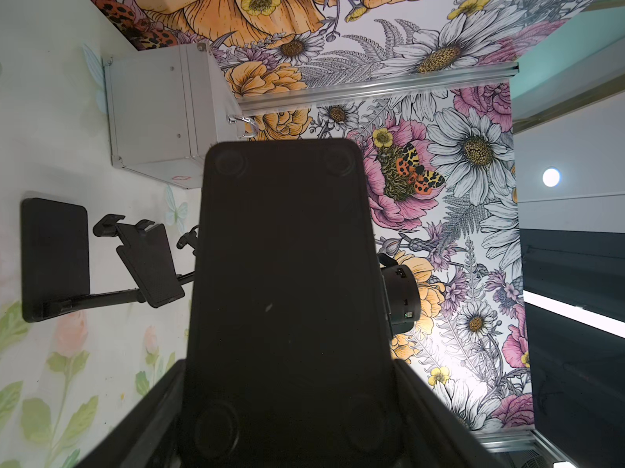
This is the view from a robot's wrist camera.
quick check: the spot at pixel (x=596, y=204) or the spot at pixel (x=320, y=188) closer to cam? Answer: The spot at pixel (x=320, y=188).
Can you tell me which is farther away, the spot at pixel (x=322, y=60) or the spot at pixel (x=71, y=254)? Answer: The spot at pixel (x=322, y=60).
Tell which is farther away: the spot at pixel (x=566, y=174) or the spot at pixel (x=63, y=59). Answer: The spot at pixel (x=566, y=174).
The spot at pixel (x=522, y=395) is how far from the camera? Answer: Roughly 912 mm.
